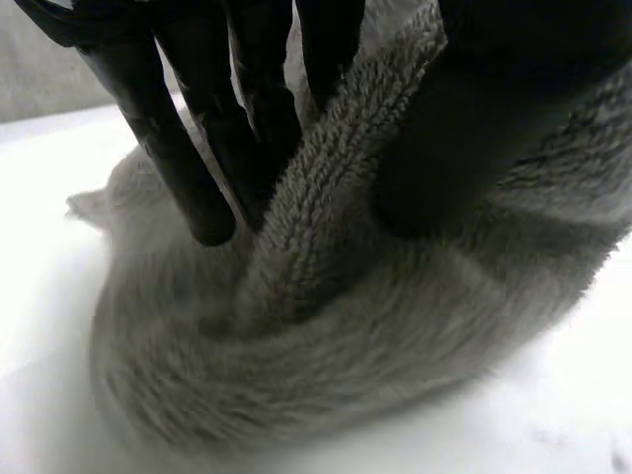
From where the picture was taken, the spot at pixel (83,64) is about 55.6 cm away.
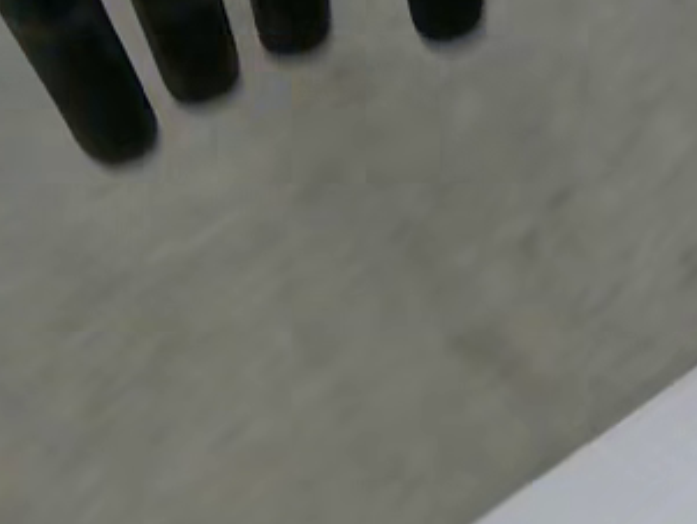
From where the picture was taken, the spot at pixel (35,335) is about 57.1 cm away.
